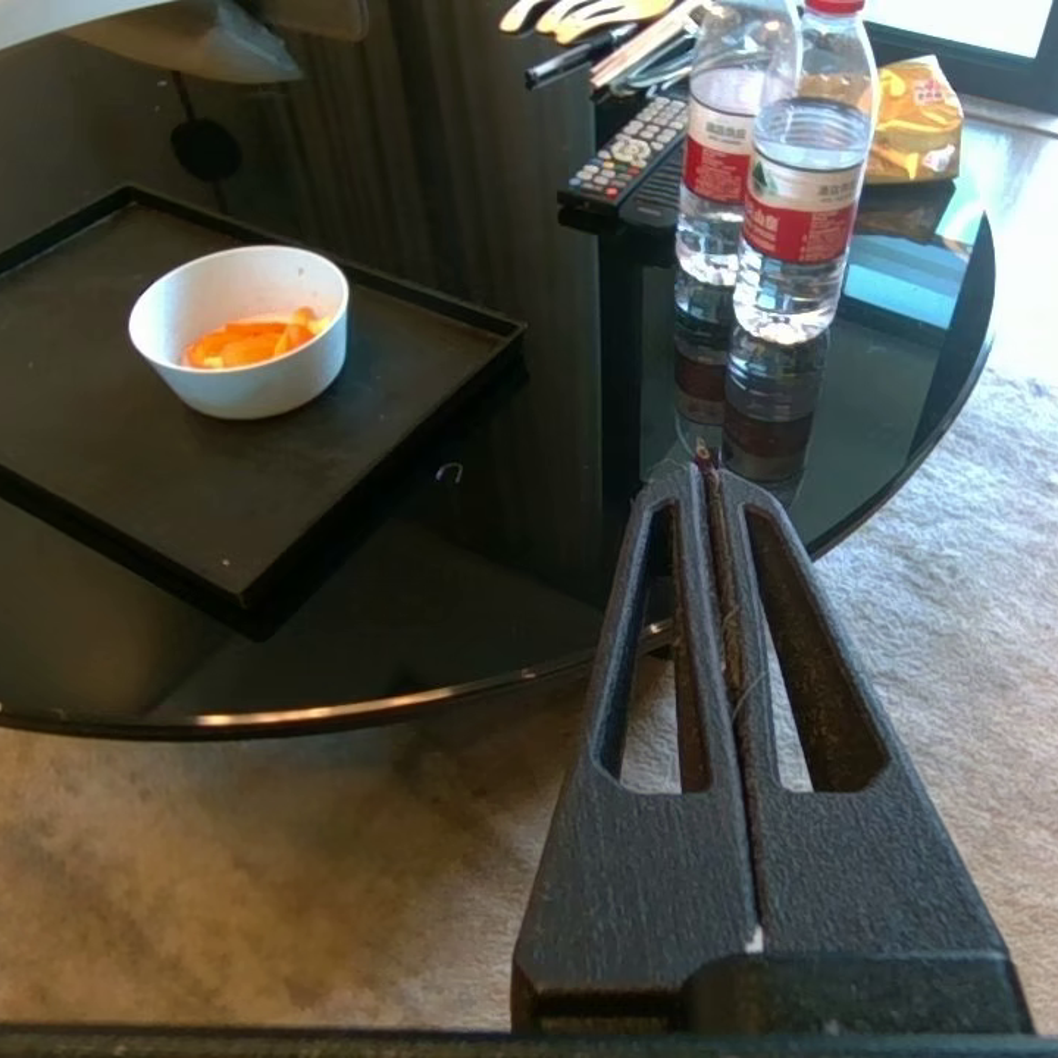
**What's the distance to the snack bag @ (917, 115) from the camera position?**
about 0.703 m

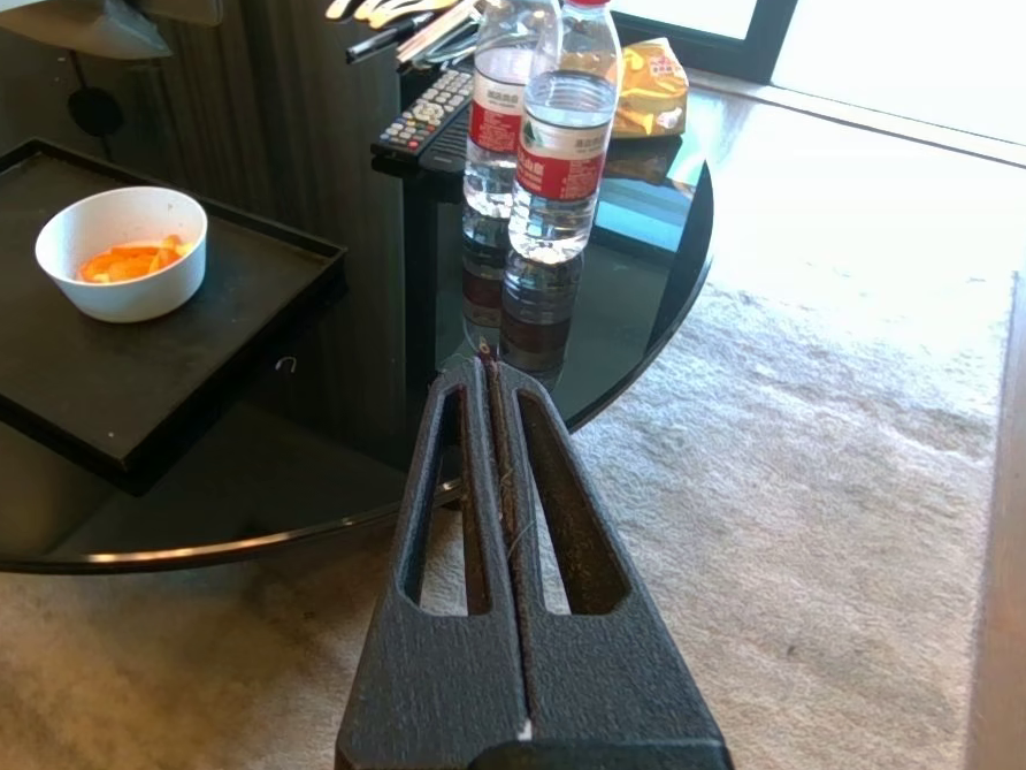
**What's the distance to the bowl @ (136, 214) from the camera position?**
about 0.578 m

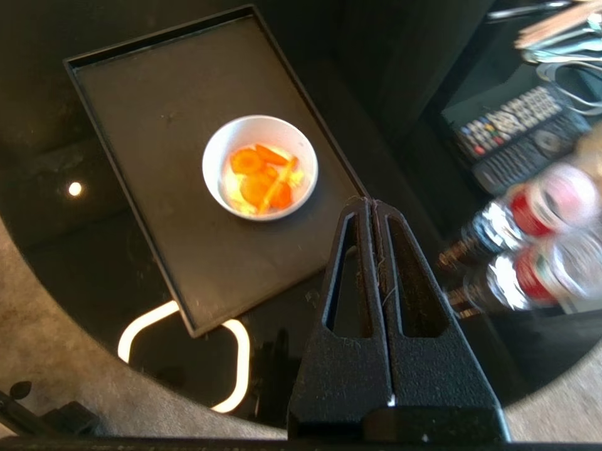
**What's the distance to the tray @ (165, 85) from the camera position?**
about 0.498 m

